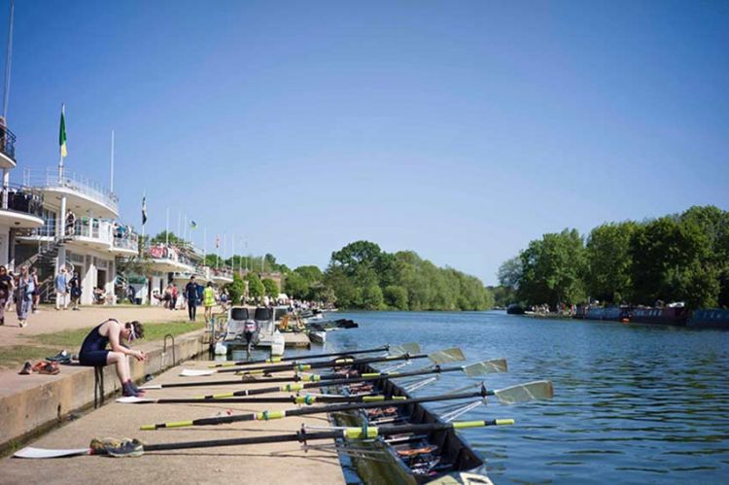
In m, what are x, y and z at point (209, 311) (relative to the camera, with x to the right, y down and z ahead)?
(-7.15, 3.18, 29.97)

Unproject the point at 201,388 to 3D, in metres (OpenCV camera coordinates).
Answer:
(-3.45, 3.09, 13.77)

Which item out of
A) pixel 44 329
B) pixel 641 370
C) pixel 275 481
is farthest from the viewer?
pixel 641 370

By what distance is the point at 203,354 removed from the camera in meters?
25.7

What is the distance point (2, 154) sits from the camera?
3238 cm

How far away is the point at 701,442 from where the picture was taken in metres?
12.5

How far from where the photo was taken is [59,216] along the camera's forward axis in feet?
150

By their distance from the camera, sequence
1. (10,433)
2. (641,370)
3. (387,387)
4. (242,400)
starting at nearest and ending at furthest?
(10,433)
(242,400)
(387,387)
(641,370)

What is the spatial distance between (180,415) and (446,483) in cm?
558

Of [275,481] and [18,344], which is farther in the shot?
[18,344]

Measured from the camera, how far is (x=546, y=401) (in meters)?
16.9

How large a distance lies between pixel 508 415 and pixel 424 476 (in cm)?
790

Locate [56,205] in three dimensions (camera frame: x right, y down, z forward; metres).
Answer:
(-21.25, -2.55, 44.91)

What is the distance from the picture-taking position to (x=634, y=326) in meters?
71.2

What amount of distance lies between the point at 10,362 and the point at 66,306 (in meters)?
26.9

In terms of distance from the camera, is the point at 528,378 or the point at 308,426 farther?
the point at 528,378

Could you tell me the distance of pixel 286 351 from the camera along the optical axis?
95.1 feet

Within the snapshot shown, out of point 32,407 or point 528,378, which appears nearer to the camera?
point 32,407

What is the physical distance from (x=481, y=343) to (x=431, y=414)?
32258 millimetres

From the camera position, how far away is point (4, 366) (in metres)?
11.4

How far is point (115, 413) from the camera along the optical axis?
10.4 metres

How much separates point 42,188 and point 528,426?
36.2 meters

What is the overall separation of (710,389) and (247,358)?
50.3ft
